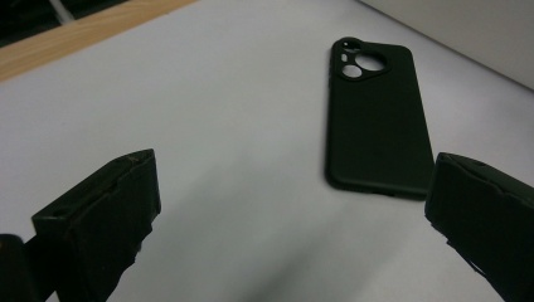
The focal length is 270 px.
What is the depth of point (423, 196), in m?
0.184
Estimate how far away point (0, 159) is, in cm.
20.5
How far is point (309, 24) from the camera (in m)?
0.302
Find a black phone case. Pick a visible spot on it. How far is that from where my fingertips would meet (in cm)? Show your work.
Where the fingertips would meet: pixel (290, 169), depth ≈ 11.4 cm
Black phone case: pixel (379, 150), depth ≈ 20.0 cm
Forward = object depth − fingertip depth = 20.0 − 11.4 = 8.6 cm
Right of the fingertips ≈ 7.3 cm
Down from the fingertips ≈ -0.8 cm
Straight-line distance = √(forward² + right² + down²) = √(8.6² + 7.3² + (-0.8)²) = 11.3 cm
